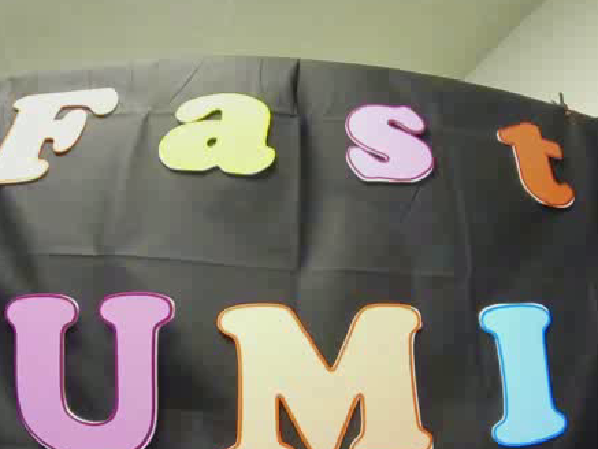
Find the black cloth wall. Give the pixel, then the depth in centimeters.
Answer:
[279,240], 68.9 centimeters

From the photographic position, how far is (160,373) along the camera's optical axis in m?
0.598

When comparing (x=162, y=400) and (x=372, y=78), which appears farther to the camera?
(x=372, y=78)

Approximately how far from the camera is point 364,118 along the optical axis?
79.0cm

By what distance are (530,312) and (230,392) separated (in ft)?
1.758

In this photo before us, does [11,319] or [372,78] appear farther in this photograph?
[372,78]

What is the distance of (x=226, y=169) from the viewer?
727mm

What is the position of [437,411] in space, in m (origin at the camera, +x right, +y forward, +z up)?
(0.227, 0.612, -0.325)

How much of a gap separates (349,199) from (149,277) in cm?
35.3

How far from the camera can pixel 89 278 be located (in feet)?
2.111

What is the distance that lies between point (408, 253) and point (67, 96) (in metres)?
0.738

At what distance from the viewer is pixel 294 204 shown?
2.338ft

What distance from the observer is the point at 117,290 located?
64.0 centimetres

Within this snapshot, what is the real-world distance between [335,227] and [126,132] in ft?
1.380

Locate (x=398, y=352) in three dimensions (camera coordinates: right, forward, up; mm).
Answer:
(158, 637, -219)

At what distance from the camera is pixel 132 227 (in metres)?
0.678

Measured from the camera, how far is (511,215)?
75.6cm
